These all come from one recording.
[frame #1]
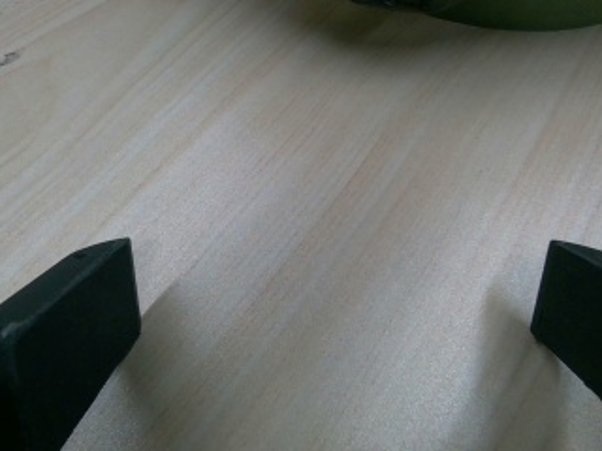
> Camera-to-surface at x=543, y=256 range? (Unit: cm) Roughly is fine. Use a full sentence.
From where the picture was taken, the surface at x=543, y=256 is about 11 cm away.
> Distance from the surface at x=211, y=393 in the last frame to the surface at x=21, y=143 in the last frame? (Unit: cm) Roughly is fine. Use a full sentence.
The surface at x=21, y=143 in the last frame and the surface at x=211, y=393 in the last frame are 10 cm apart.
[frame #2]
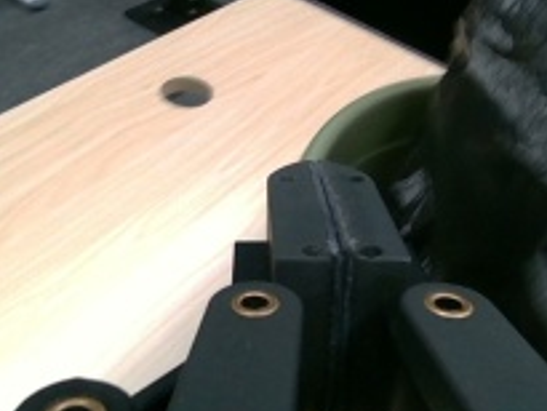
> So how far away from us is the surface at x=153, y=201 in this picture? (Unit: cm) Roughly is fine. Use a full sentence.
The range from the camera to the surface at x=153, y=201 is 45 cm.
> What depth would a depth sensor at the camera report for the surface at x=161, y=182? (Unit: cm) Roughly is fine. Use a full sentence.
The surface at x=161, y=182 lies at roughly 47 cm from the camera.
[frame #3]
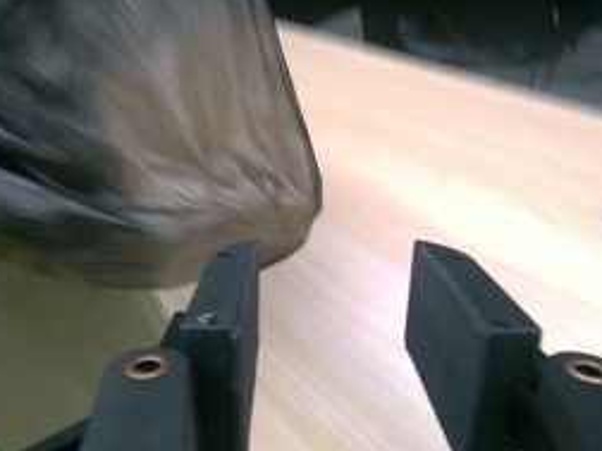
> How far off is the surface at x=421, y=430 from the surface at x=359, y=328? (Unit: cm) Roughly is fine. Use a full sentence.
The direct distance between the surface at x=359, y=328 and the surface at x=421, y=430 works out to 7 cm.
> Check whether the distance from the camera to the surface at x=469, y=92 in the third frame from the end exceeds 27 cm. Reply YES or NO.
NO
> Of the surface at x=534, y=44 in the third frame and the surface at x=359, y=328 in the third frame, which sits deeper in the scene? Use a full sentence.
From the camera's viewpoint, the farther of the surface at x=534, y=44 in the third frame and the surface at x=359, y=328 in the third frame is the surface at x=534, y=44 in the third frame.
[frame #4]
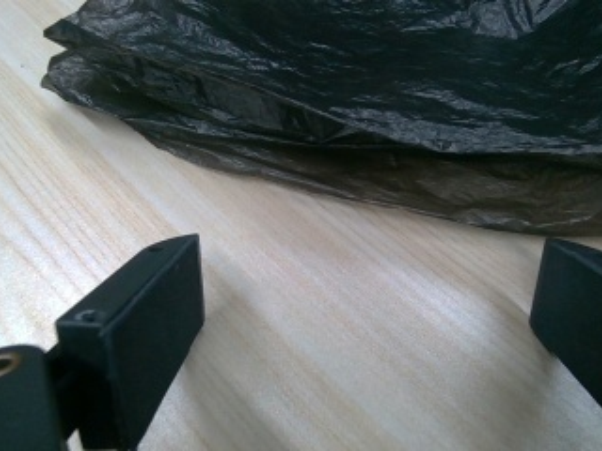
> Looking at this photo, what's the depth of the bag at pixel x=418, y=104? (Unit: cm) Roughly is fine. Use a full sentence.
The distance between the lens and the bag at pixel x=418, y=104 is 10 cm.
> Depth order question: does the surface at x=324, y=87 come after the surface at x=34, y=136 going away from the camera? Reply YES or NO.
NO
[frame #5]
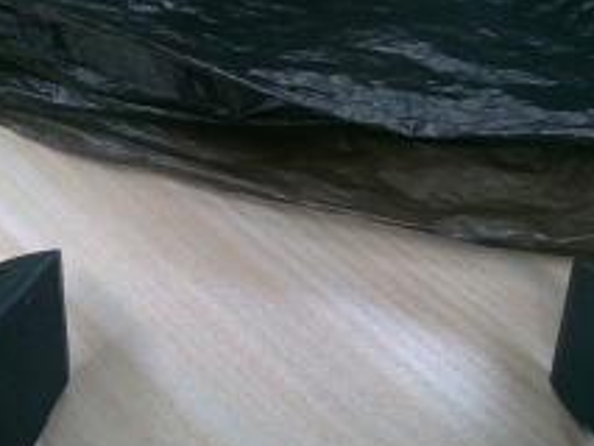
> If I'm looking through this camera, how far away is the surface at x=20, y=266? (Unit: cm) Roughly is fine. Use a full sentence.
The distance from the camera to the surface at x=20, y=266 is 7 cm.
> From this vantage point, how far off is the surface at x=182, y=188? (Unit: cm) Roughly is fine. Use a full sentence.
The surface at x=182, y=188 appears at a camera distance of 12 cm.
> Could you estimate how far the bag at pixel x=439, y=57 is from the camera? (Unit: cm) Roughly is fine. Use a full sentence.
From where the picture was taken, the bag at pixel x=439, y=57 is about 9 cm away.
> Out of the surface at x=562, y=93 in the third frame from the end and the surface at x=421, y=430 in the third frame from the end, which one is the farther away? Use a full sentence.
Of the surface at x=562, y=93 in the third frame from the end and the surface at x=421, y=430 in the third frame from the end, the one sitting further away is the surface at x=562, y=93 in the third frame from the end.
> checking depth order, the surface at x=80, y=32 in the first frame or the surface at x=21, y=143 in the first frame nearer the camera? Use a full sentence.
Checking the surface at x=80, y=32 in the first frame against the surface at x=21, y=143 in the first frame, the one with less depth is the surface at x=21, y=143 in the first frame.
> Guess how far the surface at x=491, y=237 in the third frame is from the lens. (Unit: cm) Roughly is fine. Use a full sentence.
The surface at x=491, y=237 in the third frame appears at a camera distance of 33 cm.
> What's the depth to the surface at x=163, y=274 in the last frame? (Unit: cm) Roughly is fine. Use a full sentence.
Along the camera's viewing axis, the surface at x=163, y=274 in the last frame is 11 cm out.
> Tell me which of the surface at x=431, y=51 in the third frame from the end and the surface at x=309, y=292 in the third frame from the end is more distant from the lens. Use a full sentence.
Of the surface at x=431, y=51 in the third frame from the end and the surface at x=309, y=292 in the third frame from the end, the one with the larger depth is the surface at x=431, y=51 in the third frame from the end.
